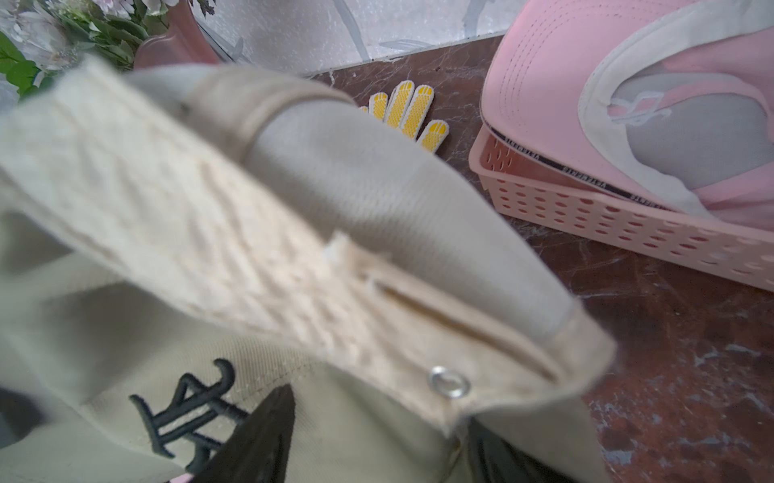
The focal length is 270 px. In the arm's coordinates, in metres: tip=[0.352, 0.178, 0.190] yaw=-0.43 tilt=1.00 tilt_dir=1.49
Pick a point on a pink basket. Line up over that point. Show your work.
Pink basket: pixel (662, 235)
Going straight down, the gripper lands at: (475, 390)
Error right in the image ≈ 0.140 m
Error up in the image ≈ 0.090 m
Image right, in the arm's axes = (cos(yaw), sin(yaw)) = (cos(-0.43), sin(-0.43)) = (0.909, -0.417)
Image up, in the arm's axes = (-sin(yaw), cos(yaw)) = (0.417, 0.909)
Move = error right × image right + error up × image up = 0.140 × (0.909, -0.417) + 0.090 × (0.417, 0.909) = (0.165, 0.023) m
Target = tip + move = (0.352, 0.178) + (0.165, 0.023) = (0.517, 0.201) m
Length of the move = √(0.165² + 0.023²) = 0.167 m
Lined up to begin with (within 0.02 m)? 0.167 ≥ 0.02, so no
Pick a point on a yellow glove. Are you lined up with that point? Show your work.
Yellow glove: pixel (401, 109)
Going straight down, the gripper lands at: (475, 390)
Error right in the image ≈ -0.052 m
Error up in the image ≈ 0.335 m
Image right, in the arm's axes = (cos(yaw), sin(yaw)) = (cos(-0.43), sin(-0.43)) = (0.909, -0.417)
Image up, in the arm's axes = (-sin(yaw), cos(yaw)) = (0.417, 0.909)
Move = error right × image right + error up × image up = -0.052 × (0.909, -0.417) + 0.335 × (0.417, 0.909) = (0.092, 0.326) m
Target = tip + move = (0.352, 0.178) + (0.092, 0.326) = (0.444, 0.504) m
Length of the move = √(0.092² + 0.326²) = 0.339 m
Lined up (within 0.02 m)? 0.339 ≥ 0.02, so no
